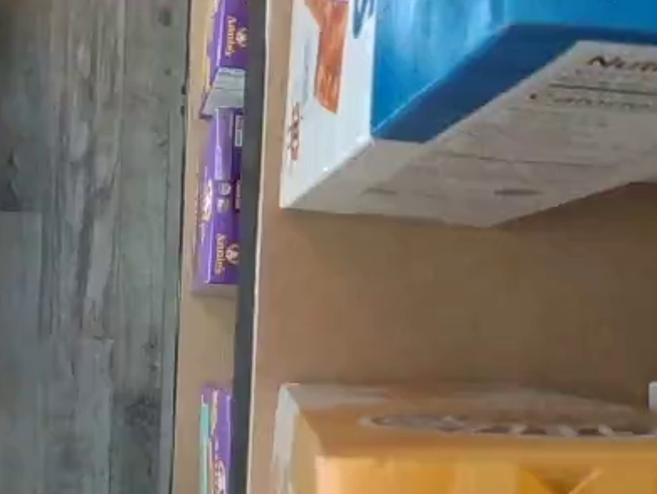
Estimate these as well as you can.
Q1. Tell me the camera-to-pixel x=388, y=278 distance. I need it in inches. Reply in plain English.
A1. 13 in from the camera.

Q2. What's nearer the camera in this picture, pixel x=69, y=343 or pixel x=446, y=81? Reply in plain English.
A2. Pixel x=446, y=81 is closest.

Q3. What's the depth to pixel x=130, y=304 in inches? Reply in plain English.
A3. Depth: 41 in.

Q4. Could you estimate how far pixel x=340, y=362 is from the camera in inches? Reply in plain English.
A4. Its depth is about 13 in.

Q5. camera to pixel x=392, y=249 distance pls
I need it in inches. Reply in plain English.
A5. 13 in, roughly.

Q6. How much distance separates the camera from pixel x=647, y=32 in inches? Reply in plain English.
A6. The depth is 5 in.

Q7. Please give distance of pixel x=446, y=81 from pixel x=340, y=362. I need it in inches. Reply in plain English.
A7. Just about 7 in.

